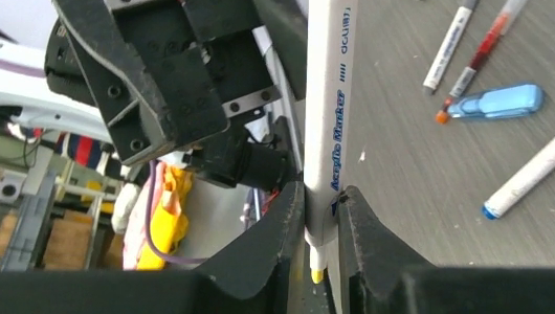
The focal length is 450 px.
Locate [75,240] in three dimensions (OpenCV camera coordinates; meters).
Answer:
(-1.714, 0.710, 4.137)

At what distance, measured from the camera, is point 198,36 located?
256 mm

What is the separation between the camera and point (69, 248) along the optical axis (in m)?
4.059

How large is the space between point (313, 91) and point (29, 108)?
1.695 ft

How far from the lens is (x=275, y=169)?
0.640m

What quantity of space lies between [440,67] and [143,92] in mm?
330

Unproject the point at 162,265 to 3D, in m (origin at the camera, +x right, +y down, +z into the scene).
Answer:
(-0.223, 0.213, 0.937)

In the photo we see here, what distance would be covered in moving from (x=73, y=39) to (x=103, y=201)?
468.1 cm

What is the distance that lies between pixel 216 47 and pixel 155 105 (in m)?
0.091

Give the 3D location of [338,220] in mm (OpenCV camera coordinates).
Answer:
(18, 18, 131)

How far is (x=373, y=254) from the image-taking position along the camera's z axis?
0.084m

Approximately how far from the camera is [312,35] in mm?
118

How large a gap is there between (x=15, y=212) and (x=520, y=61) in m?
4.335

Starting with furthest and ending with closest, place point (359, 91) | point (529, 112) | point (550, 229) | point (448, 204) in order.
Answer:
point (359, 91)
point (448, 204)
point (529, 112)
point (550, 229)

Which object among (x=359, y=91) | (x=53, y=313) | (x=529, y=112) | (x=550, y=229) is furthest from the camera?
(x=359, y=91)

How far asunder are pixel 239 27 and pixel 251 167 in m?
0.377

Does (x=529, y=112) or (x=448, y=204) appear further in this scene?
(x=448, y=204)

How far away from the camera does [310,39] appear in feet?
0.391

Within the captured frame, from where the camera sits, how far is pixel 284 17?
0.228 metres

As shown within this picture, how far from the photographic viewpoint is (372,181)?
0.488 m

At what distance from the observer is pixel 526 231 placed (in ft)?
1.029

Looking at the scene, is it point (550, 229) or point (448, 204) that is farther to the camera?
point (448, 204)
